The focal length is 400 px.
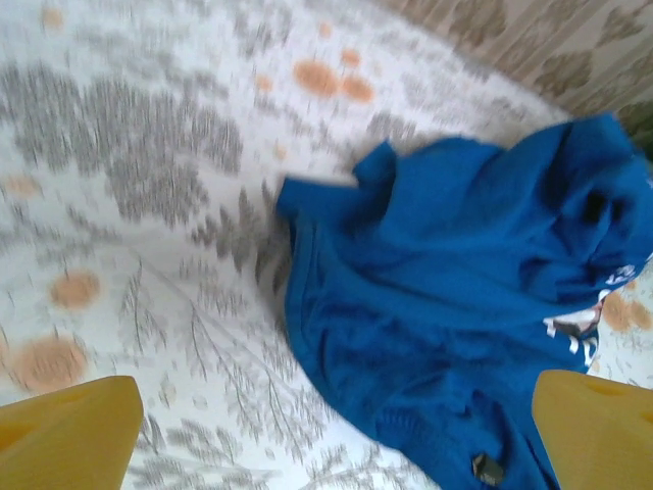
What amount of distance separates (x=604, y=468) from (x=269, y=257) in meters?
0.21

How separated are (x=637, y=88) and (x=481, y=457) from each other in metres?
0.53

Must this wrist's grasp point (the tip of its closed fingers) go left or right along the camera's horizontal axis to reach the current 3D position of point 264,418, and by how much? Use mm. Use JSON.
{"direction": "left", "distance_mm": 38}

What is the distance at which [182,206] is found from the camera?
9.88 inches

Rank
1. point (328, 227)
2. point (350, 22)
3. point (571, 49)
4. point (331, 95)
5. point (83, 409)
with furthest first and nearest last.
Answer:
point (571, 49) → point (350, 22) → point (331, 95) → point (328, 227) → point (83, 409)

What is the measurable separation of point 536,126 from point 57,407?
1.732 ft

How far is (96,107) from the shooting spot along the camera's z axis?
0.25 m

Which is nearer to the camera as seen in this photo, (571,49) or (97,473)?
(97,473)

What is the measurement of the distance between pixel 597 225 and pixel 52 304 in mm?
374

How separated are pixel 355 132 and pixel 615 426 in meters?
0.30

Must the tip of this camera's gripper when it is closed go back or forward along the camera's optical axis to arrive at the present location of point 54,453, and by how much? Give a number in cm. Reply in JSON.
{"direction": "back", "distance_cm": 2.6}

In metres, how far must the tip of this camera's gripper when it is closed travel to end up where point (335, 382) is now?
0.15

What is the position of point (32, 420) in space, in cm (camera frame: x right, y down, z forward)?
(-5.4, 3.2, 7.2)

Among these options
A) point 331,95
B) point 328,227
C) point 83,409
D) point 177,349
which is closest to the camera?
point 83,409

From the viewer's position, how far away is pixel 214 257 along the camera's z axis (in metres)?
0.25

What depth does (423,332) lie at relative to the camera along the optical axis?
0.27 meters

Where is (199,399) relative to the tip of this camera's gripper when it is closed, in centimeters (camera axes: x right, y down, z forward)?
(-7.2, 4.8, 11.8)

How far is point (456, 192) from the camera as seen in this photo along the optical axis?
0.31 m

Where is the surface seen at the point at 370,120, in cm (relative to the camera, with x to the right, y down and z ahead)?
(3.7, -11.2, 35.5)

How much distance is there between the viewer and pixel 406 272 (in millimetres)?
266

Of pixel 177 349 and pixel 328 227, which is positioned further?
pixel 328 227

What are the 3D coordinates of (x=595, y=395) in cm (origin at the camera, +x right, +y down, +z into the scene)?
(5.1, 2.9, 7.6)

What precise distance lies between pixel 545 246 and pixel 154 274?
0.989ft

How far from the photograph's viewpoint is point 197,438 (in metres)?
0.20

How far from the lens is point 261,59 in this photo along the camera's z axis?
33.0cm

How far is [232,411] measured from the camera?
21.6 centimetres

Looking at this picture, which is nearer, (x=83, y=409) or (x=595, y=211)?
(x=83, y=409)
